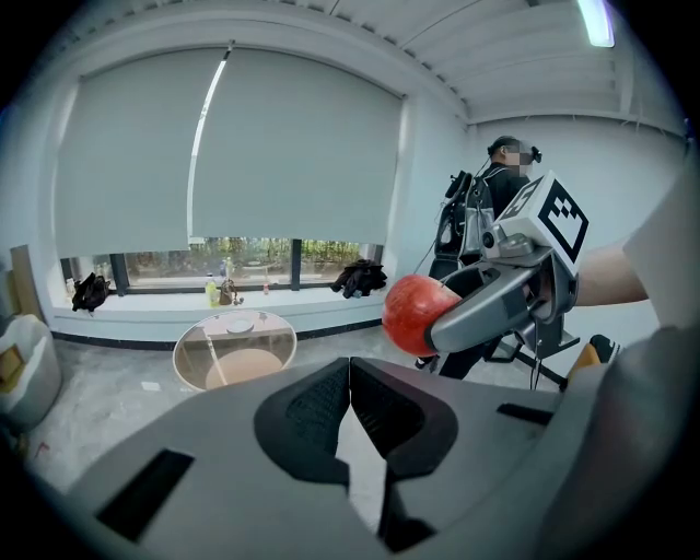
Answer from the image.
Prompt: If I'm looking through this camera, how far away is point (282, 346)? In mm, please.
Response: 817 mm.

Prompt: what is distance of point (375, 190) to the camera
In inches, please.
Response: 68.1 in.

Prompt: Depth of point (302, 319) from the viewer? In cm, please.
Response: 153.4 cm.

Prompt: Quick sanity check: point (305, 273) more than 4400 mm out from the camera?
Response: Nope.

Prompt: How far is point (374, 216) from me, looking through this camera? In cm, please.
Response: 182.6 cm.

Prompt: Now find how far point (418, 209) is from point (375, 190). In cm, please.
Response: 53.3 cm.

